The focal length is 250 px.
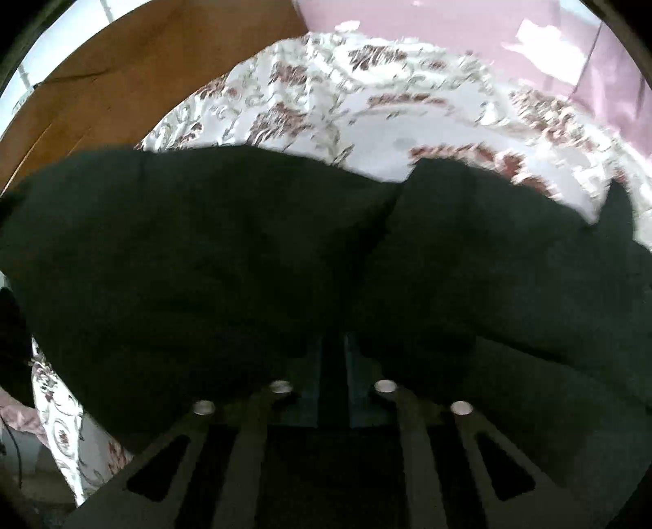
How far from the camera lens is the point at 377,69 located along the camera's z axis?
40.1 centimetres

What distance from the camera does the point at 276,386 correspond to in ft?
0.26

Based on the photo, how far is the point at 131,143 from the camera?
550 mm

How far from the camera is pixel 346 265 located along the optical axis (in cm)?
13.7

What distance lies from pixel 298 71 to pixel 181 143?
353 millimetres

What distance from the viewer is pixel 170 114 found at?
549 millimetres

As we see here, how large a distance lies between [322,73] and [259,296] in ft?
1.99

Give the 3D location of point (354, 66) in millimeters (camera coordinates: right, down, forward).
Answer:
(63, -485, 432)

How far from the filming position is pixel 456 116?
18.3 cm

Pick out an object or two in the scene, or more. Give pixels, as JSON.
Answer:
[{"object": "dark garment", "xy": [203, 243]}]

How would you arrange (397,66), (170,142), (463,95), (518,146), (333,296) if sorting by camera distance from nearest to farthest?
1. (333,296)
2. (518,146)
3. (463,95)
4. (397,66)
5. (170,142)

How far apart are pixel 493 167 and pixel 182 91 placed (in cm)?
92.9

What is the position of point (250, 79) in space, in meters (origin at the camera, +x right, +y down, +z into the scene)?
(-0.229, -0.578, 0.552)

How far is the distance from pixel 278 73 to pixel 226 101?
170 mm

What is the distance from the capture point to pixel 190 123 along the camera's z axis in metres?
0.48

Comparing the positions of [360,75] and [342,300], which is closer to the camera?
[342,300]

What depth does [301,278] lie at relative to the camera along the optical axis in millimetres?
134
